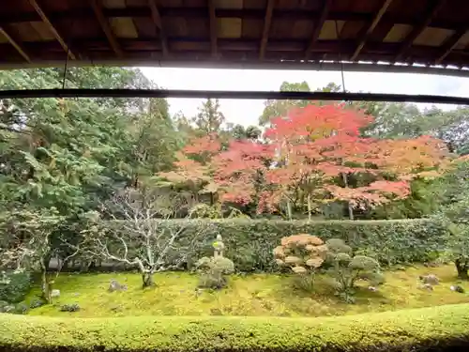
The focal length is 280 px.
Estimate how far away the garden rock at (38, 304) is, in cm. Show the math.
Opposite edges: (29, 305), (44, 301)
Real span ≈ 27.5 cm
Apparent span = √((44 − 29)² + (305 − 301)²) = 16 px
Depth = focal length × real span ÷ apparent span = 280 × 27.5 ÷ 16 = 481.2 cm
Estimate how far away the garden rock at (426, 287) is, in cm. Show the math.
Opposite edges: (419, 285), (433, 288)
Real span ≈ 28.8 cm
Apparent span = √((433 − 419)² + (288 − 285)²) = 14 px
Depth = focal length × real span ÷ apparent span = 280 × 28.8 ÷ 14 = 576.0 cm
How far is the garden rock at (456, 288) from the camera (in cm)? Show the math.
Opposite edges: (450, 286), (464, 290)
Real span ≈ 27.6 cm
Apparent span = √((464 − 450)² + (290 − 286)²) = 15 px
Depth = focal length × real span ÷ apparent span = 280 × 27.6 ÷ 15 = 515.2 cm
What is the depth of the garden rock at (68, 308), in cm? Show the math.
Opposite edges: (60, 307), (80, 307)
Real span ≈ 33.9 cm
Apparent span = 80 − 60 = 20 px
Depth = focal length × real span ÷ apparent span = 280 × 33.9 ÷ 20 = 474.6 cm
